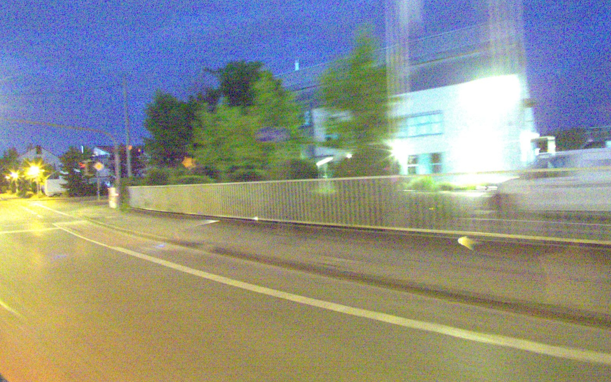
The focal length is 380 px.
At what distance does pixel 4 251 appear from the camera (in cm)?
967

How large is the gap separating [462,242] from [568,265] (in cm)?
177

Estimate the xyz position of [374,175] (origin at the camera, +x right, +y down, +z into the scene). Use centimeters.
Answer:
(170, -38, 936)

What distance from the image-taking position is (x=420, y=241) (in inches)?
317

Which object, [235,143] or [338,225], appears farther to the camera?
[235,143]

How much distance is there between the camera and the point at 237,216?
42.5ft

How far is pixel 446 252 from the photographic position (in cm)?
736

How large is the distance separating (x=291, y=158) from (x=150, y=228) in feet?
19.4

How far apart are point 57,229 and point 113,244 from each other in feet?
23.0

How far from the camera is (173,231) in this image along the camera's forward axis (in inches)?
494

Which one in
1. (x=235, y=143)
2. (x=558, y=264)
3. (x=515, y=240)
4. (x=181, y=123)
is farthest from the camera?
(x=181, y=123)

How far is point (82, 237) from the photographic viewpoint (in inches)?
509

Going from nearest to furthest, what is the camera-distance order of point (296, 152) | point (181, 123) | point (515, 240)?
point (515, 240)
point (296, 152)
point (181, 123)

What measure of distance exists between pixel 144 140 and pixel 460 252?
81.7 ft

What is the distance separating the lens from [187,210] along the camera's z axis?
15636 millimetres

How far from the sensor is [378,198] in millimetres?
9902

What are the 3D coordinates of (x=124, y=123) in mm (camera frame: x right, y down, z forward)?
(-15788, -5734, 31965)

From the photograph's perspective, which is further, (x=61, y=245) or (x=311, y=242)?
(x=61, y=245)

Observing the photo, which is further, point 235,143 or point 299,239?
point 235,143

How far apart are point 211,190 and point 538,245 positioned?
35.6ft

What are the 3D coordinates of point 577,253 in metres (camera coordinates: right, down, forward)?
(4.34, 0.97, 6.22)

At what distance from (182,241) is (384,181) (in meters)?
5.68

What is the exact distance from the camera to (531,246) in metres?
6.69
